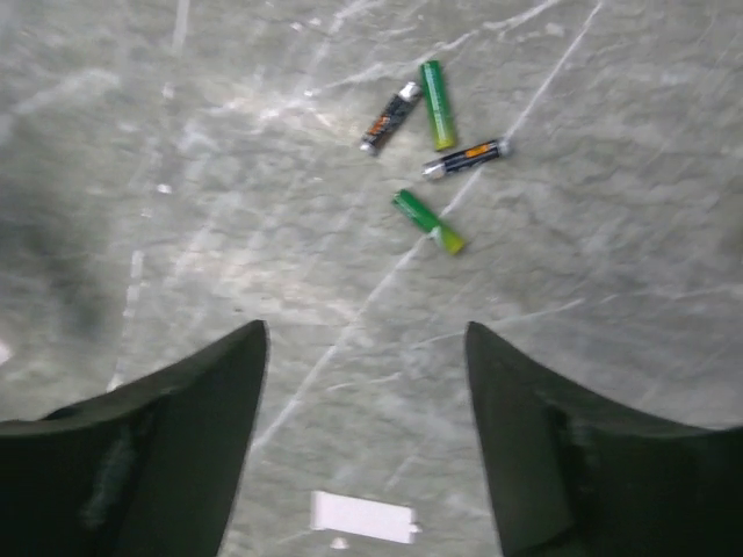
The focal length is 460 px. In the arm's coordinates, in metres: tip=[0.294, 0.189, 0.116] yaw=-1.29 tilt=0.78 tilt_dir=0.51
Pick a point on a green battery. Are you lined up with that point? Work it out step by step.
Green battery: pixel (406, 202)
Going straight down, the gripper lands at: (415, 286)
Offset right in the picture ≈ -0.003 m
Offset up in the picture ≈ 0.045 m
Picture right, in the arm's axes = (cos(yaw), sin(yaw)) = (cos(-1.29), sin(-1.29)) = (0.277, -0.961)
Picture up, in the arm's axes = (-sin(yaw), cos(yaw)) = (0.961, 0.277)
Move = offset right × picture right + offset up × picture up = -0.003 × (0.277, -0.961) + 0.045 × (0.961, 0.277) = (0.042, 0.015) m
Target = tip + move = (0.294, 0.189) + (0.042, 0.015) = (0.336, 0.204) m
Length of the move = √(0.042² + 0.015²) = 0.045 m
Lined up (within 0.02 m)? 0.045 ≥ 0.02, so no
